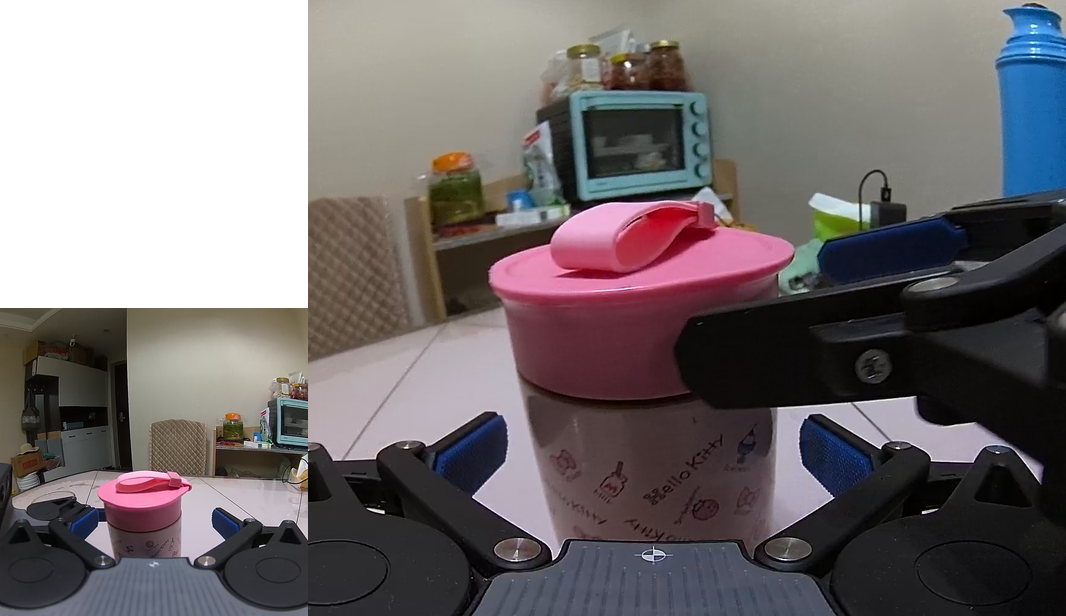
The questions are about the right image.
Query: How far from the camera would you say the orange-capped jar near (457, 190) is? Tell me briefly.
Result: It's 1.028 meters away.
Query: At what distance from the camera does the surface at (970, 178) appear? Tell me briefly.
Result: The surface at (970, 178) sits about 0.799 meters away.
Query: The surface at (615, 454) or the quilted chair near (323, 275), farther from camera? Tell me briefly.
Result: The farther one is the quilted chair near (323, 275).
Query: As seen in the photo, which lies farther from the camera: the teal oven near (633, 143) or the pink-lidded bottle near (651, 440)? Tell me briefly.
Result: The teal oven, by depth.
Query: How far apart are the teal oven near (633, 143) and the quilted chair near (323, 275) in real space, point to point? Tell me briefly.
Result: Estimated: 0.895 meters.
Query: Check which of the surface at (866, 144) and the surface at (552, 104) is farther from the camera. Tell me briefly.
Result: The surface at (552, 104) is farther.
